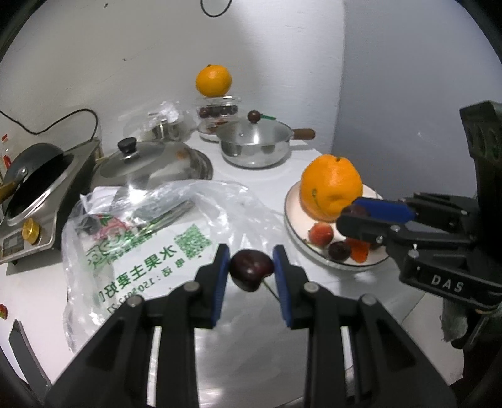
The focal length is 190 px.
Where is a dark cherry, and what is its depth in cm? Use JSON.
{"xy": [251, 270], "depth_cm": 10.4}
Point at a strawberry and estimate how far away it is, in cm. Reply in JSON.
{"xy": [320, 234], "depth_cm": 22.2}
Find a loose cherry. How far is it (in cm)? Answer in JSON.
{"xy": [339, 250], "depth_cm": 20.4}
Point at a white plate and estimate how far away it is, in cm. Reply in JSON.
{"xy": [288, 219], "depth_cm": 24.1}
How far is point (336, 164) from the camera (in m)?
0.232
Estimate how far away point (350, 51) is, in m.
0.366
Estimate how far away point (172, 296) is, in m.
0.069
